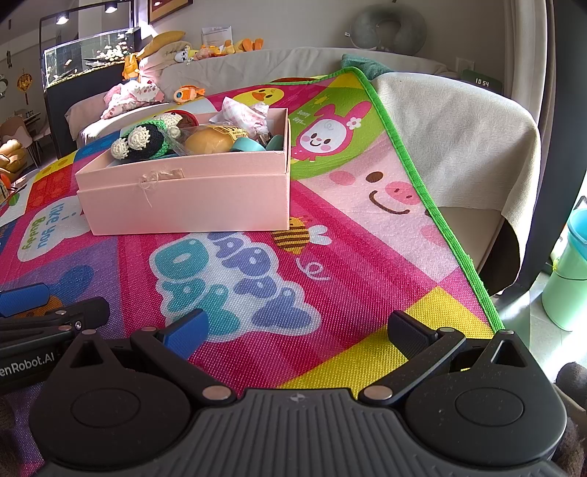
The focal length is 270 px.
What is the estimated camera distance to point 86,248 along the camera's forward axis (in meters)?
0.207

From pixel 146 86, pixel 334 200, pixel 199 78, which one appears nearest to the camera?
pixel 334 200

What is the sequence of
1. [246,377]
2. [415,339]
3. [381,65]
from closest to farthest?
[415,339] → [246,377] → [381,65]

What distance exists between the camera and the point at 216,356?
136 millimetres

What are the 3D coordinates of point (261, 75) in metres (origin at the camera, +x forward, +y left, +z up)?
(1.109, 0.173, 0.817)

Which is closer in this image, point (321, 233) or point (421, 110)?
point (321, 233)

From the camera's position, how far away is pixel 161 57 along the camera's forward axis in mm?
1430

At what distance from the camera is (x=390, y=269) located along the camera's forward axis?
192 mm

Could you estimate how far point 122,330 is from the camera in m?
0.143

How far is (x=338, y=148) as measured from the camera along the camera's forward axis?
0.347m

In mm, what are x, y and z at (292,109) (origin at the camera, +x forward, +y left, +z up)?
(458, 11, 255)

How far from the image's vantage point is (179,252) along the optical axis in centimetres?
20.5

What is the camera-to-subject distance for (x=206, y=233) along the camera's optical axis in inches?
8.78

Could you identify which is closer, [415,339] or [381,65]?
[415,339]

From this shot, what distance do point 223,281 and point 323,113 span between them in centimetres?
32.5

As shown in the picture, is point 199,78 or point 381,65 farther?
point 199,78

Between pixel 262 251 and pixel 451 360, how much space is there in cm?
15.9

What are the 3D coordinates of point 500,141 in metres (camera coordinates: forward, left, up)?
(0.279, -0.277, 0.146)

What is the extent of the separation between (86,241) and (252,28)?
1.618 metres

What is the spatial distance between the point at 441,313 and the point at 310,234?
4.73 inches

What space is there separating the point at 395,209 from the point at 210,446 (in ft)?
0.836

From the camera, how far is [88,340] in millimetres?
65

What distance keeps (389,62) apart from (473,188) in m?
0.741
